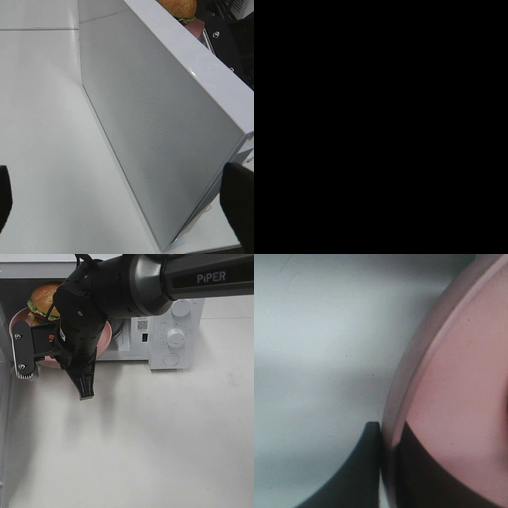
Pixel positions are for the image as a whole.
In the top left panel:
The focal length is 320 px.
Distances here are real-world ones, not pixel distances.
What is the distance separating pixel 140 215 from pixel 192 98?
0.525 ft

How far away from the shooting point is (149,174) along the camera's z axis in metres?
0.262

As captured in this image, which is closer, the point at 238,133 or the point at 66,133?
the point at 238,133

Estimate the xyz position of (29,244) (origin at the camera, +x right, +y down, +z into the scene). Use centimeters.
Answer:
(-8.2, 9.9, 27.2)

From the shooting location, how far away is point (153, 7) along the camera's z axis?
21.4 centimetres

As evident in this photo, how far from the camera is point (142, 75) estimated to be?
0.734 feet

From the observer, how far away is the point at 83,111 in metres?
0.387

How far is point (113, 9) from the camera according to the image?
0.246 meters

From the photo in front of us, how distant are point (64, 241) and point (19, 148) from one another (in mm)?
117

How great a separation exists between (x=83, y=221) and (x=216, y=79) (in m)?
0.185

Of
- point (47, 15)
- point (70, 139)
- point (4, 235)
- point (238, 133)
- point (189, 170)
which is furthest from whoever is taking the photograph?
point (47, 15)

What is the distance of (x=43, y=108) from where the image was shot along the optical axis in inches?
15.19

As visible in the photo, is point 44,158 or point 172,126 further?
point 44,158

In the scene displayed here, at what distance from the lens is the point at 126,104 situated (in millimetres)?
272

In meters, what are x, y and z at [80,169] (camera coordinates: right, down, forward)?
(-0.048, 0.043, 0.327)

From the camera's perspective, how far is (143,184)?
0.932ft

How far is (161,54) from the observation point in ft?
0.628

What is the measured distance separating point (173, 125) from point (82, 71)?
0.233 m

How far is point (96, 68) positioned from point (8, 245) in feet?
0.614

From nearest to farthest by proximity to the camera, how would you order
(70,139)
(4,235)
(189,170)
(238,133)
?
1. (238,133)
2. (189,170)
3. (4,235)
4. (70,139)

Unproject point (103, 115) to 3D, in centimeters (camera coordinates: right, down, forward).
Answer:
(-2.6, -1.3, 35.9)

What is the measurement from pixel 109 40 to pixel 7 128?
0.165 metres
